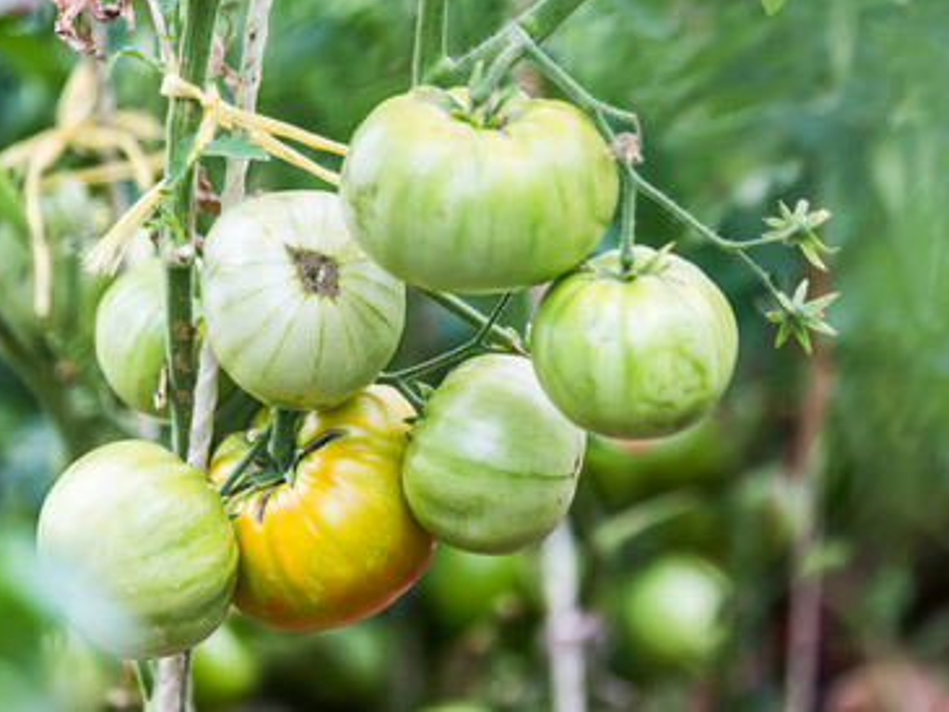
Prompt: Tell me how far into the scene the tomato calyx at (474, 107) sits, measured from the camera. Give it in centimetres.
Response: 57.3

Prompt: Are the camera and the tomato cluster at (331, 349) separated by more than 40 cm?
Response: yep

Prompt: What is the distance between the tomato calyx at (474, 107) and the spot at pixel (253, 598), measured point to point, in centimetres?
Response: 19.0

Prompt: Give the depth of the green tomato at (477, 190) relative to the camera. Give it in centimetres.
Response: 55.3

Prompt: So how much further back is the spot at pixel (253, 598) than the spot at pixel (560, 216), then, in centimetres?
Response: 8.9

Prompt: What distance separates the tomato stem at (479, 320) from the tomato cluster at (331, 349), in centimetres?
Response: 7.3

